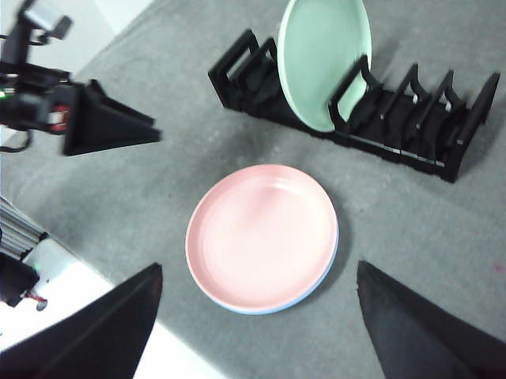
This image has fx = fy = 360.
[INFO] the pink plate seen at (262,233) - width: 20.2 cm
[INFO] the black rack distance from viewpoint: 44.2 cm
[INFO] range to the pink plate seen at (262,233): 48.2 cm
